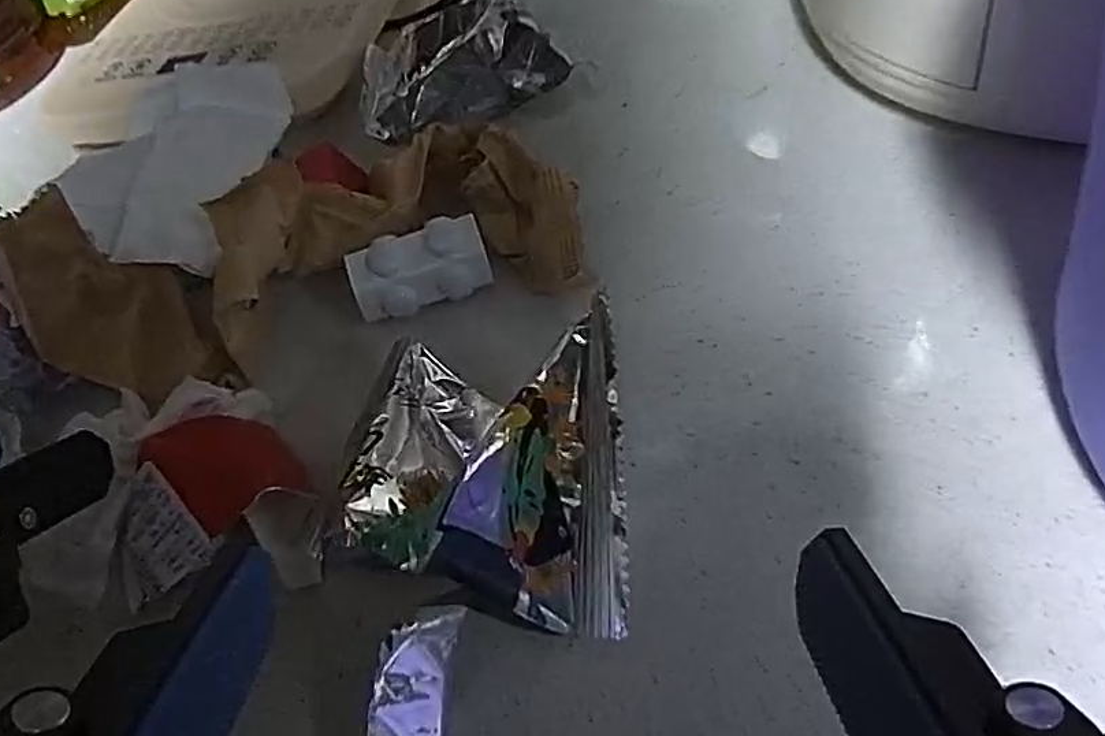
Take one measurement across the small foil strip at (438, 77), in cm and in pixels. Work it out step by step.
Real size ≈ 7.2 cm
Opposite edges: (361, 115), (541, 29)
Apparent size = sqrt((541 - 361)^2 + (115 - 29)^2) = 199 px
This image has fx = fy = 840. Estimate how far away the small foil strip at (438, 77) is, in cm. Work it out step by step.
Distance = focal length * real size / apparent size = 840 * 7.2 / 199 = 30.4 cm
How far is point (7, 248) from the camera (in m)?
0.205
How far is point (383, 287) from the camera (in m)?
0.246
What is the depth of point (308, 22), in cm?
34.5
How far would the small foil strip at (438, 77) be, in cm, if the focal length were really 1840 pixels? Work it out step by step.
Distance = focal length * real size / apparent size = 1840 * 7.2 / 199 = 66.6 cm
